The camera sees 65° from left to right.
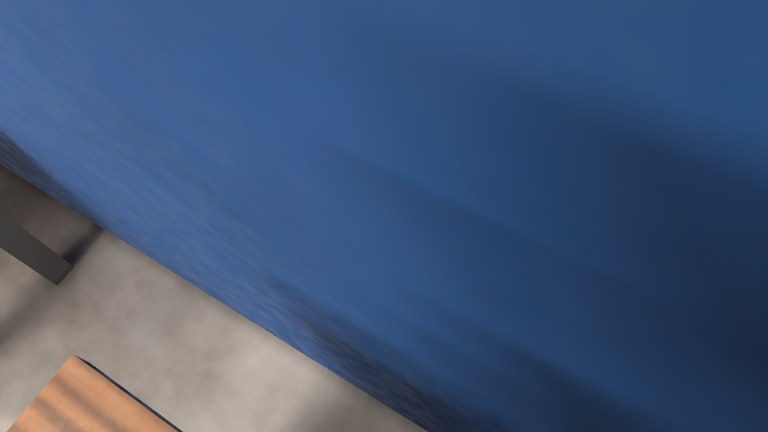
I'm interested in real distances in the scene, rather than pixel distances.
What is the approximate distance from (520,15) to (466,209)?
219mm

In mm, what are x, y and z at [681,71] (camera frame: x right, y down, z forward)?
(136, -66, 275)

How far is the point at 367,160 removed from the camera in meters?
0.528

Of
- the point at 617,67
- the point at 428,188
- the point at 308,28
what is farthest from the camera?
the point at 428,188

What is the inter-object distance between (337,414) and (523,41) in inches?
62.54

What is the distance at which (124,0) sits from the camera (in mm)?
541

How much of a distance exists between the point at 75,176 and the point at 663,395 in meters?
1.434

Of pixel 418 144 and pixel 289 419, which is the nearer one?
pixel 418 144

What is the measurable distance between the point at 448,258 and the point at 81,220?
6.303 ft

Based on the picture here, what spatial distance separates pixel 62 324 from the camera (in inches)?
77.09

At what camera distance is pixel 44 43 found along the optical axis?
0.774 m

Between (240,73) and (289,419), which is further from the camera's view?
(289,419)

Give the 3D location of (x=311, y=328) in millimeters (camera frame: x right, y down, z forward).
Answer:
(-167, 260, 1390)

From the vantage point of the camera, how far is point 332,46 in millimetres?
416

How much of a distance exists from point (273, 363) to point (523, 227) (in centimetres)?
149.8

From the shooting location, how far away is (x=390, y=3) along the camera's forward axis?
1.141 feet

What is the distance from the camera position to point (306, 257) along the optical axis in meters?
0.906

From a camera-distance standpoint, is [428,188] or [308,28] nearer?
[308,28]

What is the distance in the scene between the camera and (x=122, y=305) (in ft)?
6.468

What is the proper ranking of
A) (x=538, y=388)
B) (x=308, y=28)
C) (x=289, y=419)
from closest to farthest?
(x=308, y=28)
(x=538, y=388)
(x=289, y=419)

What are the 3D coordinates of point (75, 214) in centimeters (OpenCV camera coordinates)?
(-110.8, -0.5, 216.2)

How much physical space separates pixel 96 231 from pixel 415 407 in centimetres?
133.3

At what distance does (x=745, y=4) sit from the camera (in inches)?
9.24
